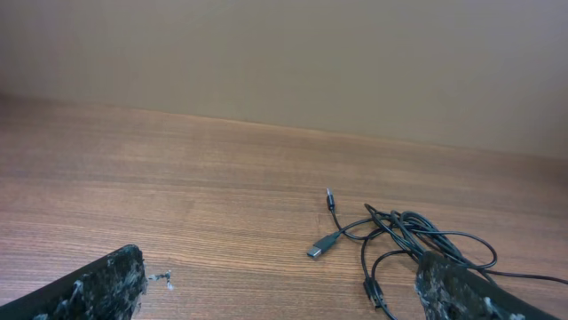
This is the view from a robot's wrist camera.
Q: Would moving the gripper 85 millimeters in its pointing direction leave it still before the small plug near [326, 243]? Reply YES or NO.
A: YES
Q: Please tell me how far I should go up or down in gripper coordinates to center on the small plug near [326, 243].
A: down: 160 millimeters
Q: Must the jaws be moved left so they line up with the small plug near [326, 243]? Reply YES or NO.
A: NO
